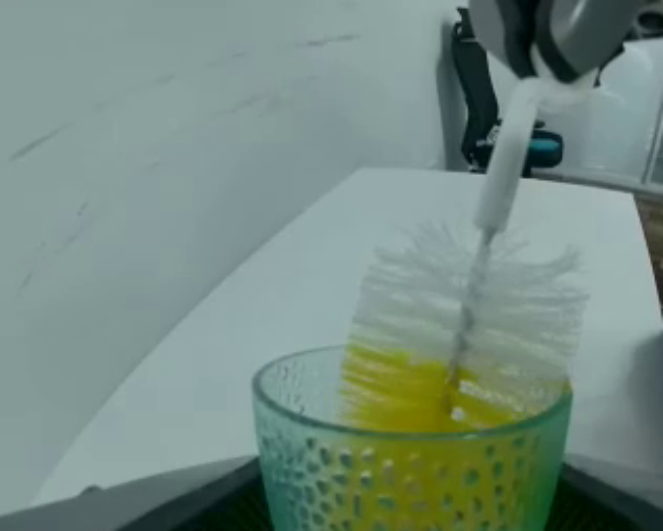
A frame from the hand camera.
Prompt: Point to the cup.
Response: x=410, y=498

